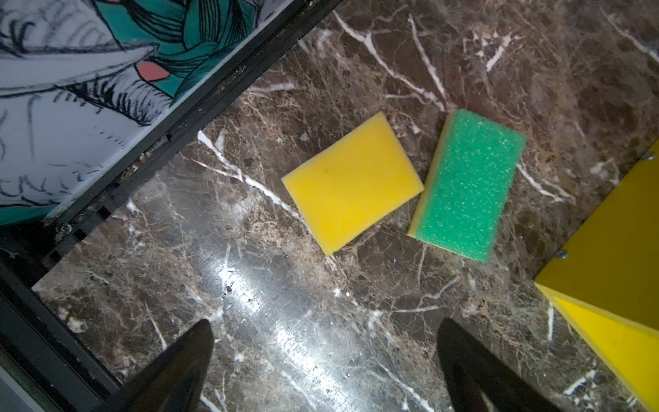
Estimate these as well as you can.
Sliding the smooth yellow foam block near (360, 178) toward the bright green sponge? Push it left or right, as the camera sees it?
Right.
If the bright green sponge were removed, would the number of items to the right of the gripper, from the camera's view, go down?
Yes.
